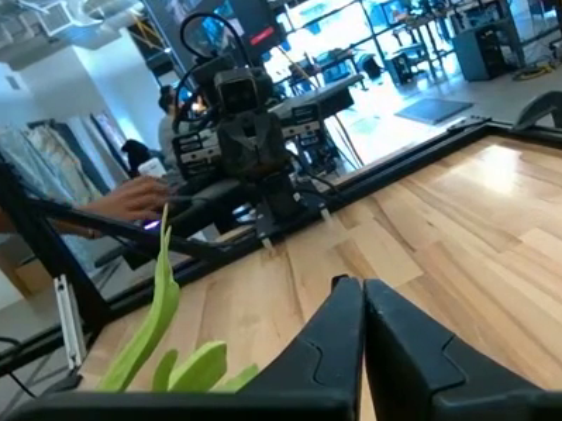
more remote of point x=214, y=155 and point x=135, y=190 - point x=135, y=190
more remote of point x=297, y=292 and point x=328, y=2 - point x=328, y=2
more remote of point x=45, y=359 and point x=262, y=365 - point x=45, y=359
